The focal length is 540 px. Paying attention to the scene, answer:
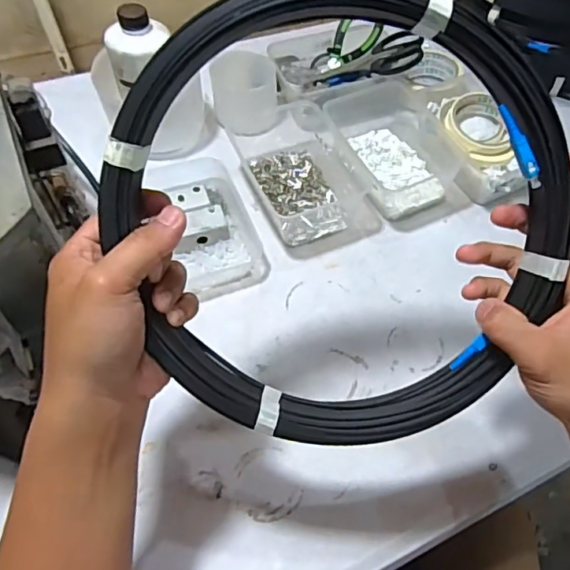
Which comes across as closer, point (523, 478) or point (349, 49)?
point (523, 478)

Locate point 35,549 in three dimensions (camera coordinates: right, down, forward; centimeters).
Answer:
(-13.1, 14.3, 31.5)

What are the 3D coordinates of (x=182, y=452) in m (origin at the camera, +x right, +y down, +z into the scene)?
(-0.086, 0.147, 0.498)

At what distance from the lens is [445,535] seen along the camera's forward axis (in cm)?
44.4

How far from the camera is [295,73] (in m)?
0.77

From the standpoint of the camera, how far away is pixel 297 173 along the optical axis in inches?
26.81

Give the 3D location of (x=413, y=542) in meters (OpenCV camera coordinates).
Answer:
(0.110, 0.214, 0.442)

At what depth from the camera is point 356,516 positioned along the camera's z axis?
17.88 inches

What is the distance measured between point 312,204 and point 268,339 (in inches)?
7.33

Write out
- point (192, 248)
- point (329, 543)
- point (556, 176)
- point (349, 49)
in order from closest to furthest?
point (556, 176)
point (329, 543)
point (192, 248)
point (349, 49)

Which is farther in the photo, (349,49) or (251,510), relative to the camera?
(349,49)

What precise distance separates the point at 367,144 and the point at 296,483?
43.3 cm

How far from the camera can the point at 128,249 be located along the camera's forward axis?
31.1 centimetres

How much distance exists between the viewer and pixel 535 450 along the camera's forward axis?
1.519 ft

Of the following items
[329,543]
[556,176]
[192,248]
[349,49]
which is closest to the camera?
[556,176]

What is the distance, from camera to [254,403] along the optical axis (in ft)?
1.15

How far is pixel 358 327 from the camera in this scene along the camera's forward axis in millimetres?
568

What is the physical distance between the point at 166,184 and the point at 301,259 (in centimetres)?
18.2

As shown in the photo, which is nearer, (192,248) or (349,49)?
(192,248)

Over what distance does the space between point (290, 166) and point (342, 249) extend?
0.14 meters

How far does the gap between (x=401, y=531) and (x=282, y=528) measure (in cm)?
9.9

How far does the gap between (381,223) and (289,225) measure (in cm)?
11.3

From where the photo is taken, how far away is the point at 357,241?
63.6 centimetres
